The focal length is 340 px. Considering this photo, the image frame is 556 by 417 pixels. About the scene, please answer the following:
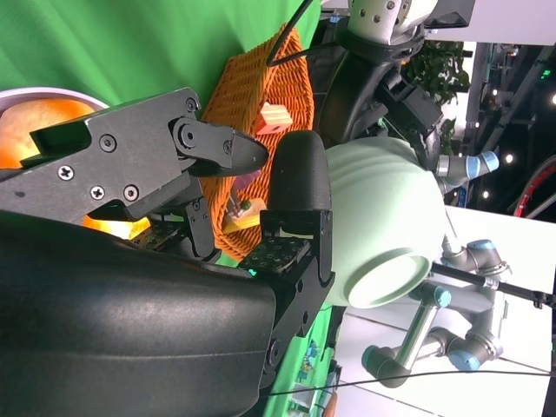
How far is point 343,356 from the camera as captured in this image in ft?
5.96

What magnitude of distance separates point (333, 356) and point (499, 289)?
0.93 meters

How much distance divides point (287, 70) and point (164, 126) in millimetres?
411

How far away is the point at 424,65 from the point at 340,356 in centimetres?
390.6

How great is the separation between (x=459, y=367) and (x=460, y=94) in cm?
398.3

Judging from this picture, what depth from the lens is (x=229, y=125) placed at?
13.46 inches

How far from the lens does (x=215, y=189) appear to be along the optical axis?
326 mm

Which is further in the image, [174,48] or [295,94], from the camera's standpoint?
[295,94]

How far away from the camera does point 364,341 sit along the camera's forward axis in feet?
5.93

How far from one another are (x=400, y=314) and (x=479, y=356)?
42.2 centimetres

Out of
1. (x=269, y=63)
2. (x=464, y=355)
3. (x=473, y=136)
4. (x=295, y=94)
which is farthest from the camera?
(x=473, y=136)

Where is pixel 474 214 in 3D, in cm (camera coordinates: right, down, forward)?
(107.9, 3.5, 188.4)

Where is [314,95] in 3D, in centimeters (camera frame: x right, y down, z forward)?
(10.4, -37.2, 111.0)

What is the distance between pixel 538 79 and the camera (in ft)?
15.64

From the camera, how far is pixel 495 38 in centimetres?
249.8

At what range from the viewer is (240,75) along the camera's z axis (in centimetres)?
38.6

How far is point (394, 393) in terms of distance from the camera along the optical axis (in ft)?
5.67

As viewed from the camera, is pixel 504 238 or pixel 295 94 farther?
pixel 504 238

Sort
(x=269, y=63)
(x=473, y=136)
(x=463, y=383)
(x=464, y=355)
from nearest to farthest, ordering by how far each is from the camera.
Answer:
(x=269, y=63), (x=464, y=355), (x=463, y=383), (x=473, y=136)

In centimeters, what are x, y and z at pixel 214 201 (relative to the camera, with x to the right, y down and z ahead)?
(-6.7, -0.6, 32.6)

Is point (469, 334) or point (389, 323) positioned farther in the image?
point (389, 323)

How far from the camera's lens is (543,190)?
484.7 centimetres

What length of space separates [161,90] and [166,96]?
0.798ft
